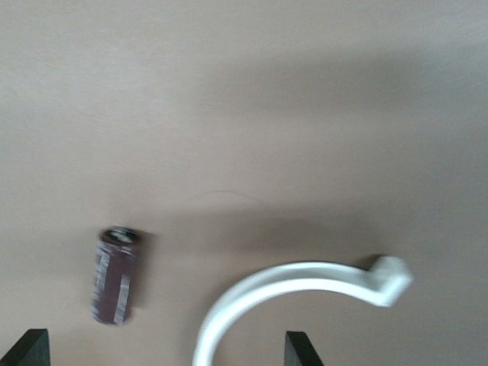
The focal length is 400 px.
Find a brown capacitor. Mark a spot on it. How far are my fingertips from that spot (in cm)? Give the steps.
Where the fingertips would meet: at (167, 352), depth ~ 16.4 cm
Brown capacitor: at (119, 247), depth ~ 26.1 cm
Ahead = object depth - fingertip depth = 26.1 - 16.4 = 9.7 cm
Right of the fingertips ~ -3.7 cm
Down from the fingertips ~ -3.2 cm
Distance = sqrt(ahead**2 + right**2 + down**2) = sqrt(9.7**2 + (-3.7)**2 + (-3.2)**2) = 10.9 cm
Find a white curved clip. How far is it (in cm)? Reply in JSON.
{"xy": [380, 285], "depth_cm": 25.1}
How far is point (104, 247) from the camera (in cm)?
26.4
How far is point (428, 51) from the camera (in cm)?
23.0
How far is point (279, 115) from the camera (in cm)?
24.9
